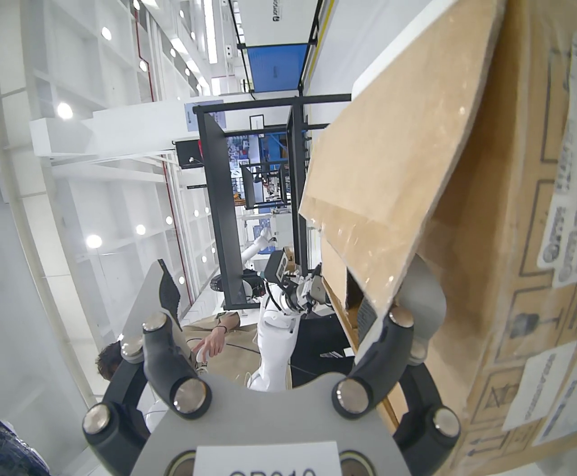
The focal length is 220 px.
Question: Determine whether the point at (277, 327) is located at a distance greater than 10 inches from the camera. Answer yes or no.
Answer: yes

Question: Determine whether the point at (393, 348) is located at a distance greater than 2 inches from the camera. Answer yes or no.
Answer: yes

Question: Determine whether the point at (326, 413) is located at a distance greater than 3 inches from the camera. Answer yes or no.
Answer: no

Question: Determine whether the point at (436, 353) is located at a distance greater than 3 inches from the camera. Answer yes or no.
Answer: yes

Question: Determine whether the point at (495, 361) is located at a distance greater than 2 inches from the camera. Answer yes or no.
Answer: yes

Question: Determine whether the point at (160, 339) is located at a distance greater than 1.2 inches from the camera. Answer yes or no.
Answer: yes

